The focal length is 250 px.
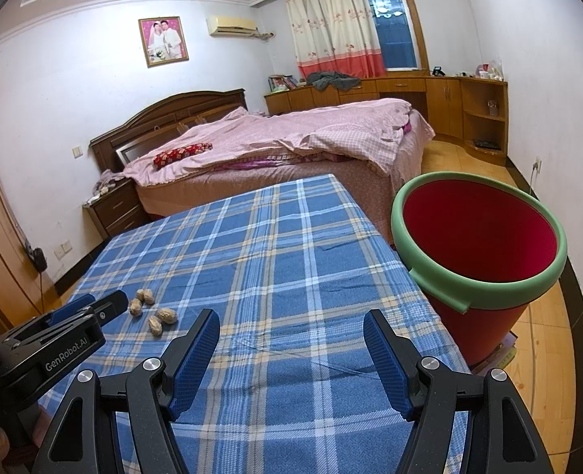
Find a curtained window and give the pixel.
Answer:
(357,25)

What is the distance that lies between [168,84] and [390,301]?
2.897m

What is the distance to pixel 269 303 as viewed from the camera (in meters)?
0.243

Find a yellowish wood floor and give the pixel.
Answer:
(544, 335)

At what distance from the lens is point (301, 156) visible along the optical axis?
95.9cm

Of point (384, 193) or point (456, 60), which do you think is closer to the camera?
point (384, 193)

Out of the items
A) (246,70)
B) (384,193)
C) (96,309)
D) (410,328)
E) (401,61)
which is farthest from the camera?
(246,70)

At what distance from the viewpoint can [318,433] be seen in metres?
0.127

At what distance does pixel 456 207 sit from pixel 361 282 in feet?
0.800

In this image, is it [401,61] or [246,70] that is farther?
[246,70]

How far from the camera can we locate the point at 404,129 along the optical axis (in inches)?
45.36

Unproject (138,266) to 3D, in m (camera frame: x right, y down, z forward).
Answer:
(-0.260, 0.048, 0.372)

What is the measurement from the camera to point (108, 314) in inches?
5.49

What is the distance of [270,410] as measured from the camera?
0.486 feet

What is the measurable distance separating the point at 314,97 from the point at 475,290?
3465 mm

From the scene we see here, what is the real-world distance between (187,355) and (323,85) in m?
3.486

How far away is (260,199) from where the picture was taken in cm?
47.6

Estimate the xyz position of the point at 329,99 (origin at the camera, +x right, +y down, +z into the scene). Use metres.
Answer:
(0.491, -1.810, 2.958)

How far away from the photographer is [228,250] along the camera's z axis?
34.8 cm
